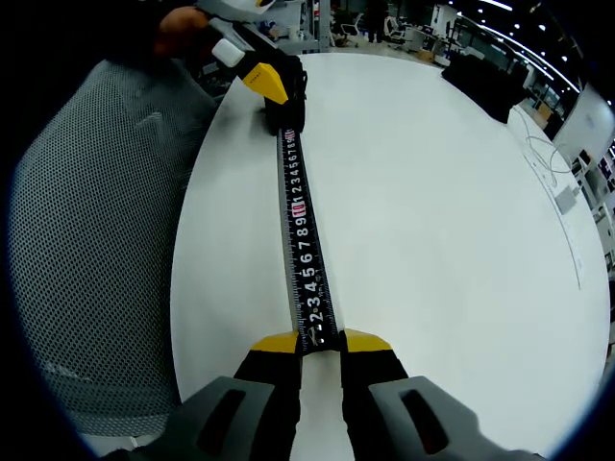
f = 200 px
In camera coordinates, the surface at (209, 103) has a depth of 25.5 cm.
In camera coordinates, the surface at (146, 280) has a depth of 13.4 cm.
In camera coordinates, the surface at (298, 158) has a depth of 18.3 cm.
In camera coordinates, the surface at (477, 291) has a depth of 13.4 cm.
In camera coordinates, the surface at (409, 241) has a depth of 15.6 cm.
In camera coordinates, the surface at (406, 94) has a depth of 27.3 cm.
